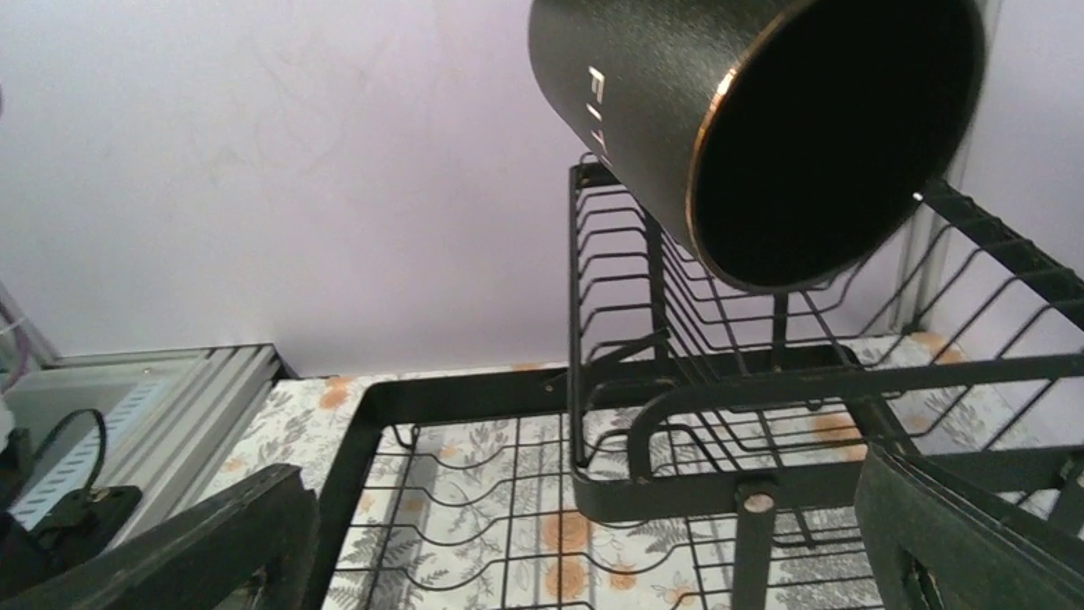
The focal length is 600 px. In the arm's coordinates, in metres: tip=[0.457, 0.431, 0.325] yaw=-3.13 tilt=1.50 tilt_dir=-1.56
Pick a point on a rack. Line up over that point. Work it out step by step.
Rack: at (642, 472)
Where the gripper would land: below the image
Error right in the image ≈ 0.009 m
Error up in the image ≈ 0.056 m
Image right, in the arm's axes = (cos(yaw), sin(yaw)) = (cos(-3.13), sin(-3.13)) = (-1.000, -0.012)
Image up, in the arm's axes = (-sin(yaw), cos(yaw)) = (0.012, -1.000)
Move = error right × image right + error up × image up = 0.009 × (-1.000, -0.012) + 0.056 × (0.012, -1.000) = (-0.008, -0.056) m
Target = tip + move = (0.457, 0.431) + (-0.008, -0.056) = (0.449, 0.375) m
Length of the move = √((-0.008)² + (-0.056)²) = 0.057 m
Lined up before moving (within 0.02 m)? 0.057 ≥ 0.02, so no
